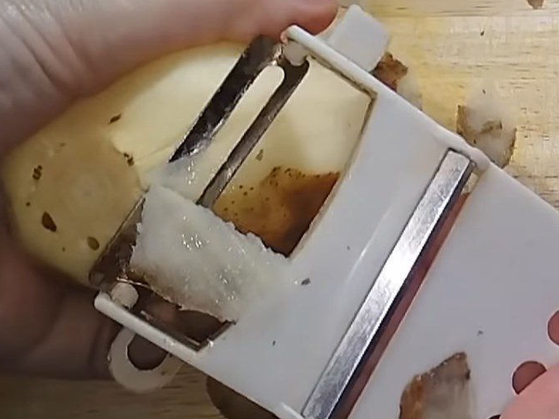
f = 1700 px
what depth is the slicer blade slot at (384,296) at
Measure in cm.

roughly 36.9cm

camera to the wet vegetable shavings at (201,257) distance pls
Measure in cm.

roughly 36.9cm

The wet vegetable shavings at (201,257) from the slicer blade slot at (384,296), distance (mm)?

roughly 41mm

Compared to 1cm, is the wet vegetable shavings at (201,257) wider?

yes

